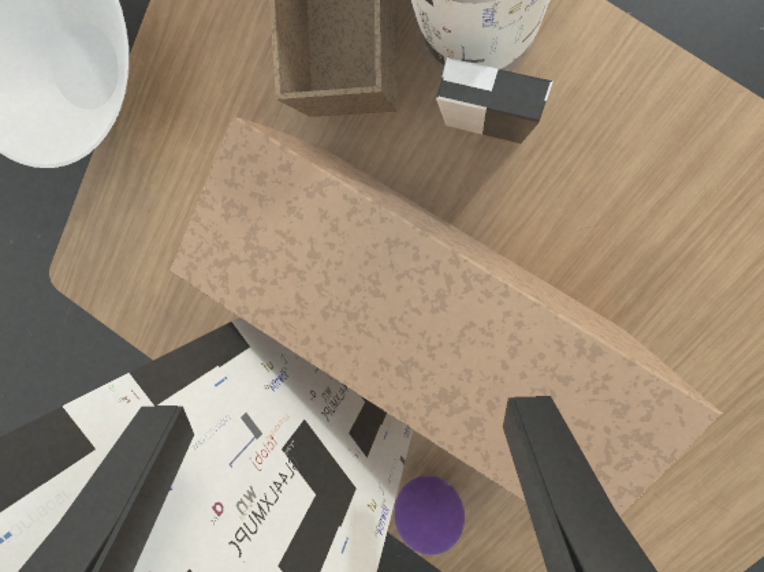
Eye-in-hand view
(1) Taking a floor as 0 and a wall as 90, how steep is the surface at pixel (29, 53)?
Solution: 40°
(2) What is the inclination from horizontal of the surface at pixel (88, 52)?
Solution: 0°
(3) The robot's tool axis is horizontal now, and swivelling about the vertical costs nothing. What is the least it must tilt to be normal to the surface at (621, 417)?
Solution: 90°
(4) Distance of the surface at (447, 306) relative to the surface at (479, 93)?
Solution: 0.078 m
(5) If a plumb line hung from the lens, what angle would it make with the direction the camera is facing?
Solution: 17°
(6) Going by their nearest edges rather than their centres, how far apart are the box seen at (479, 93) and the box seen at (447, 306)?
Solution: 0.040 m
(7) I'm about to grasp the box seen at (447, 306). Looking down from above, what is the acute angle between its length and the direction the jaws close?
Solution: 32°
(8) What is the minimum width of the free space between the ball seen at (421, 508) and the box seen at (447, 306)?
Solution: 0.058 m
